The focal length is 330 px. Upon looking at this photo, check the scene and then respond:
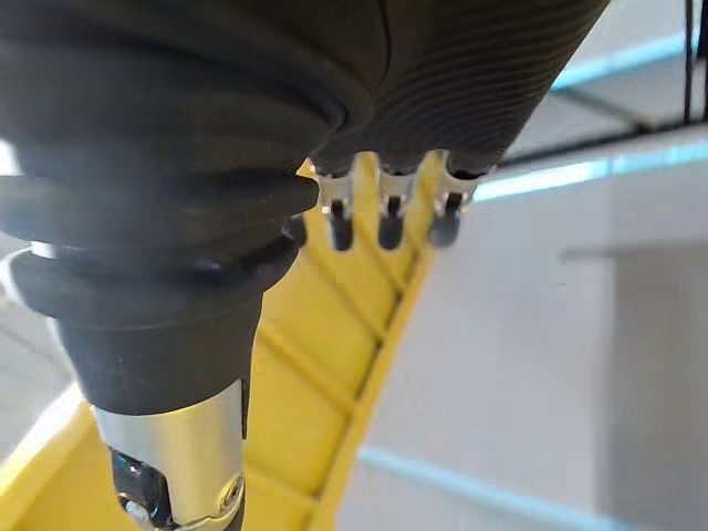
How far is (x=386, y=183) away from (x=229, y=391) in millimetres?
90

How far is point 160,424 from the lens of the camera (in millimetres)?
64

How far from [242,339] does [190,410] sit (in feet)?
0.06

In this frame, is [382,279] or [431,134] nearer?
[431,134]

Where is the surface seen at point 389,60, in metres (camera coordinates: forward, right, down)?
(0.054, 0.007, -0.035)

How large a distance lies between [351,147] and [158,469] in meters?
0.09

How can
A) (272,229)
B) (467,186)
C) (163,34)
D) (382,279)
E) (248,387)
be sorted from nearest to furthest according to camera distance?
1. (163,34)
2. (272,229)
3. (248,387)
4. (467,186)
5. (382,279)

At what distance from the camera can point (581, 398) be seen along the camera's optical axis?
784mm

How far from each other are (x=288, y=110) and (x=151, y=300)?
3.4 centimetres

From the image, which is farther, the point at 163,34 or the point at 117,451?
the point at 117,451

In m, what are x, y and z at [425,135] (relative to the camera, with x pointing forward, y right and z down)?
(0.072, 0.017, -0.031)

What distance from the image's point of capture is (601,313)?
0.89 metres

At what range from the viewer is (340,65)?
49mm

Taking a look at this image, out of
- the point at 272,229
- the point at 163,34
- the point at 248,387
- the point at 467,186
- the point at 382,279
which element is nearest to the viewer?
the point at 163,34

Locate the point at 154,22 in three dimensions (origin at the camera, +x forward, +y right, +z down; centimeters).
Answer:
(4.3, -2.5, -3.3)

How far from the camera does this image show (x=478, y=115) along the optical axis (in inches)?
2.60

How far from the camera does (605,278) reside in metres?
0.94

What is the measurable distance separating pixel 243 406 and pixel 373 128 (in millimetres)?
77

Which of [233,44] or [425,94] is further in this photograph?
[425,94]

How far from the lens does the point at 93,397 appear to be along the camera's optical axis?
0.198 ft

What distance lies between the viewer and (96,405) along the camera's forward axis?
6.2 centimetres

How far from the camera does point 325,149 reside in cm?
8.7

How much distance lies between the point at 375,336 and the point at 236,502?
27.48 inches
